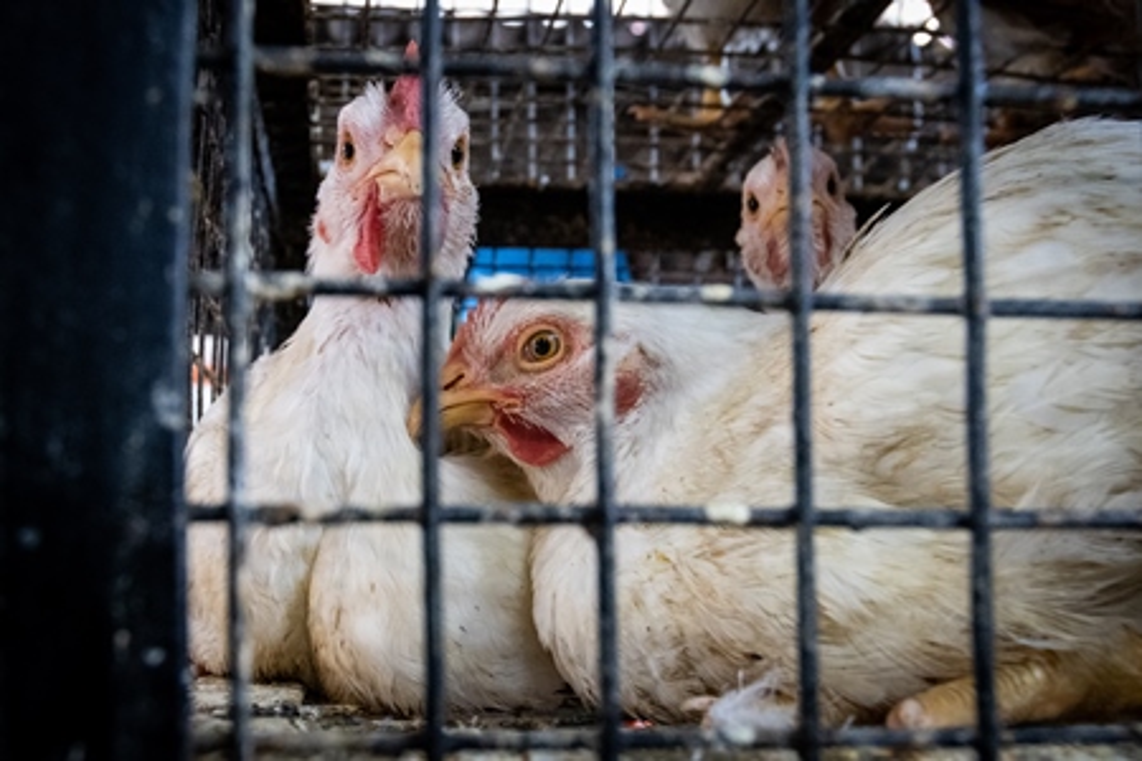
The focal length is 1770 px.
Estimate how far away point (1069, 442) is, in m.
0.544
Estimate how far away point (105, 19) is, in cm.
43.1
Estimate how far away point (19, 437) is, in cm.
42.3
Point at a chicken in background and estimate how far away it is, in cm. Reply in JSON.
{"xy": [369, 457], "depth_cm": 67.1}
